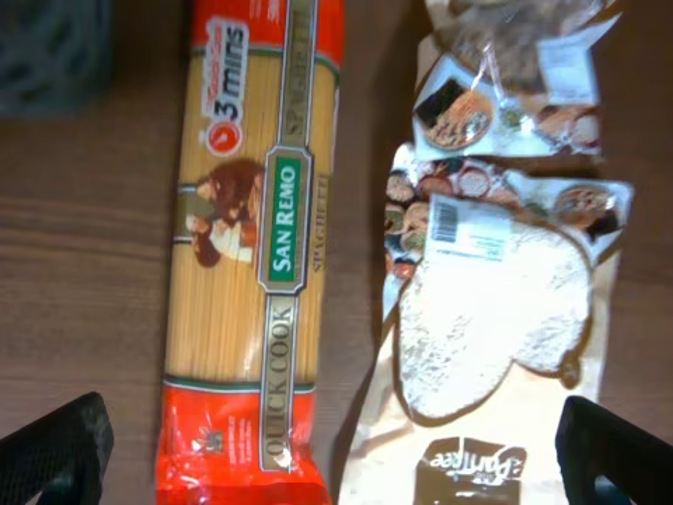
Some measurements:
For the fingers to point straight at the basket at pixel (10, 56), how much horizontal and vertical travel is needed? The offset is 12.8 centimeters to the left and 6.7 centimeters up.
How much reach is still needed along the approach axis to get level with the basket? The basket is 11.9 centimeters ahead.
